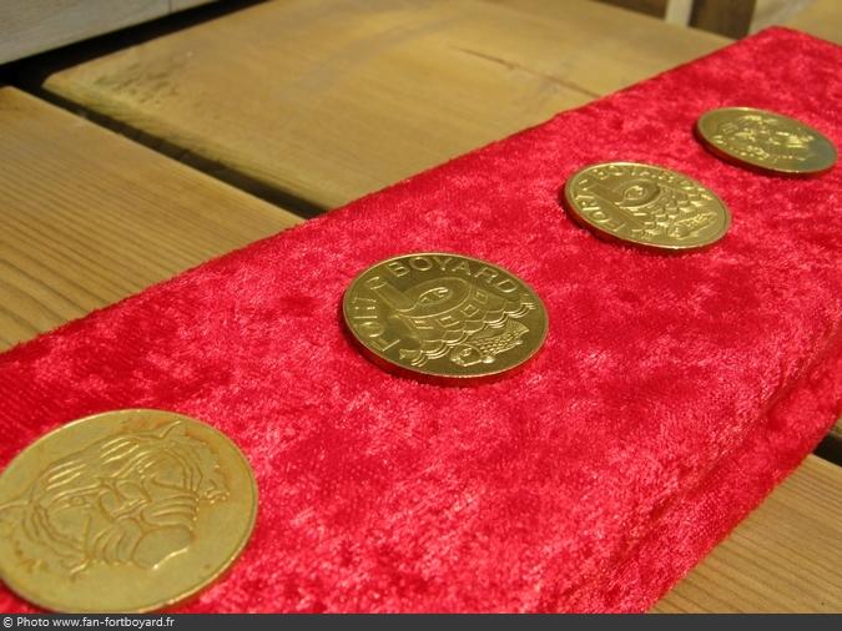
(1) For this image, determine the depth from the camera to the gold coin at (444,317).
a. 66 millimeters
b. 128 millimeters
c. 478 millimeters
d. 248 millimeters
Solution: d.
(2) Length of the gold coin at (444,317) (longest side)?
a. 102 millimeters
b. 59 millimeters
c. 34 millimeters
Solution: c.
